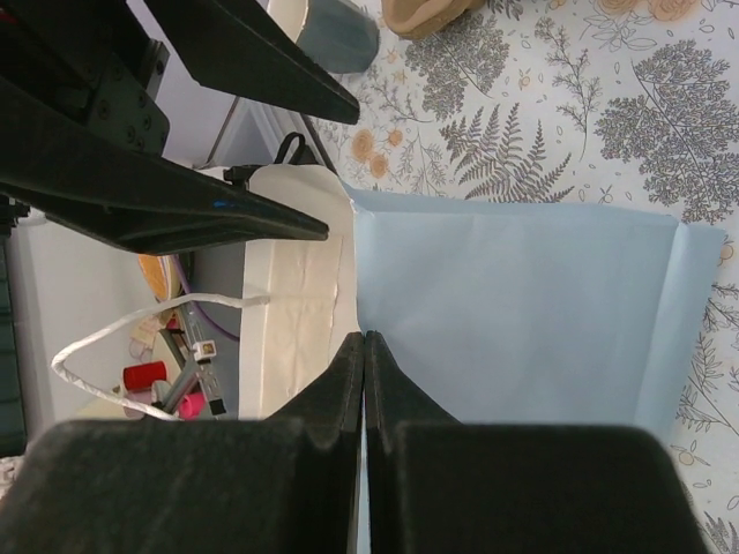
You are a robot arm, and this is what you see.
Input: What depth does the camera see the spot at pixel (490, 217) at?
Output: 6.6 in.
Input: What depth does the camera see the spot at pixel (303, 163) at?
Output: 25.4 in.
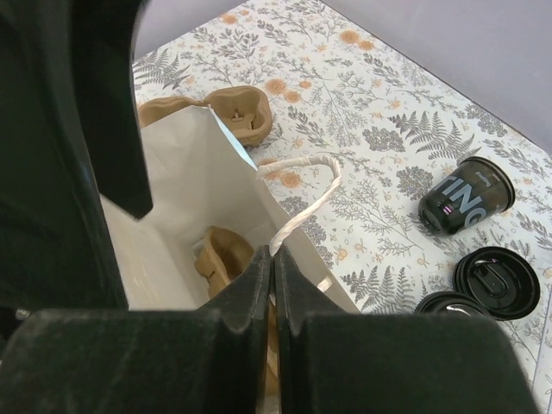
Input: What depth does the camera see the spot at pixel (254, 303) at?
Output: 3.3 in.
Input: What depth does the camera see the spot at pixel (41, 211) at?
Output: 3.4 in.
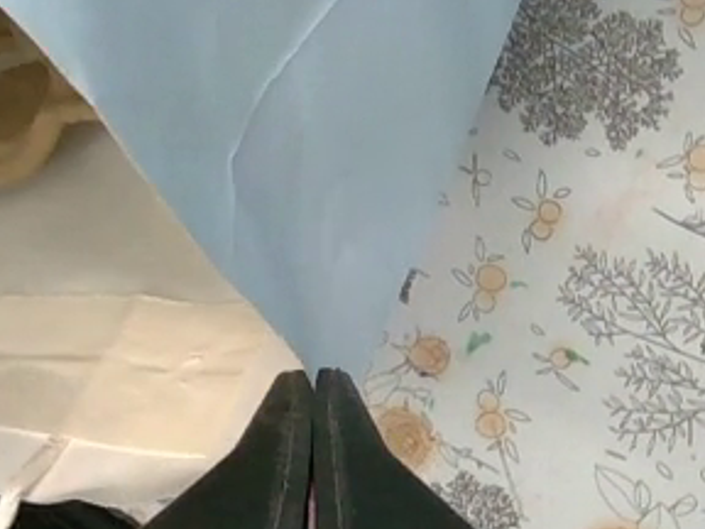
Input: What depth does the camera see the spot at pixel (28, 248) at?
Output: 9.5 in.
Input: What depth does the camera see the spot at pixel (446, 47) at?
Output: 8.4 in.
